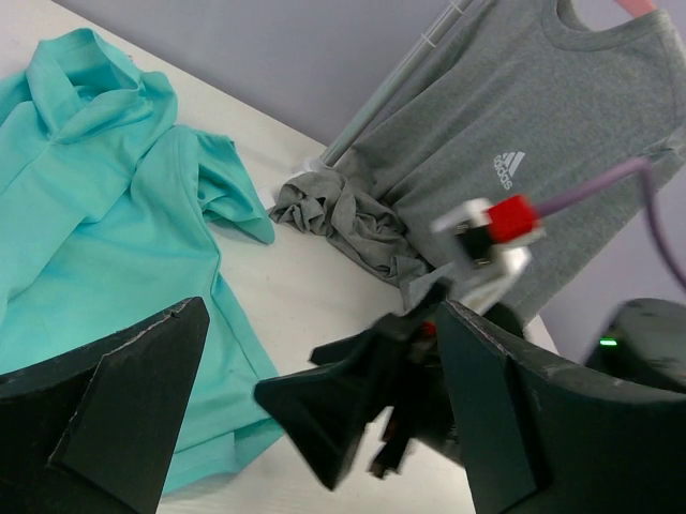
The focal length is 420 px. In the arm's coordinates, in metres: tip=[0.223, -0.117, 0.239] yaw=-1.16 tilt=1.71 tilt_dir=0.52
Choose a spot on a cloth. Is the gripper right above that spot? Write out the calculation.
Cloth: at (530, 102)
Spot straight below the gripper: (122, 499)
Gap right in the picture ≈ 0.206 m
Gap up in the picture ≈ 0.361 m
Picture right, in the arm's axes = (cos(yaw), sin(yaw)) = (cos(-1.16), sin(-1.16)) = (0.399, -0.917)
Picture up, in the arm's axes = (-sin(yaw), cos(yaw)) = (0.917, 0.399)
Move = gap right · picture right + gap up · picture up = 0.206 · (0.399, -0.917) + 0.361 · (0.917, 0.399) = (0.413, -0.045) m
Goal = tip + move = (0.223, -0.117) + (0.413, -0.045) = (0.636, -0.162) m
Length of the move = √(0.413² + (-0.045)²) = 0.415 m
Lined up (within 0.02 m)? 0.415 ≥ 0.02, so no
